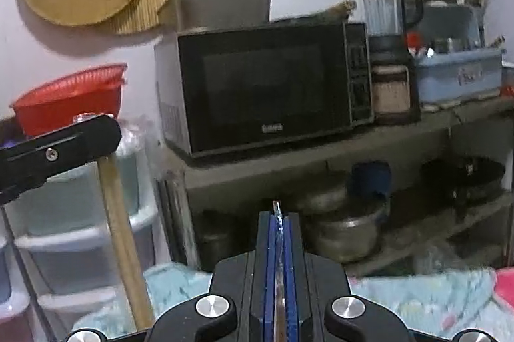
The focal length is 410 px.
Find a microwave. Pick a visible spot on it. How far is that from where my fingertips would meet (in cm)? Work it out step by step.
Where the fingertips would meet: pixel (280, 237), depth ~ 12.9 cm
Microwave: pixel (246, 88), depth ~ 86.6 cm
Forward = object depth - fingertip depth = 86.6 - 12.9 = 73.7 cm
Right of the fingertips ~ -6.7 cm
Down from the fingertips ~ -11.2 cm
Distance = sqrt(forward**2 + right**2 + down**2) = sqrt(73.7**2 + (-6.7)**2 + (-11.2)**2) = 74.8 cm
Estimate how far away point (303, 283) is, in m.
0.09
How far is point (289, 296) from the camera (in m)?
0.09
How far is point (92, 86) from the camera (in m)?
0.79
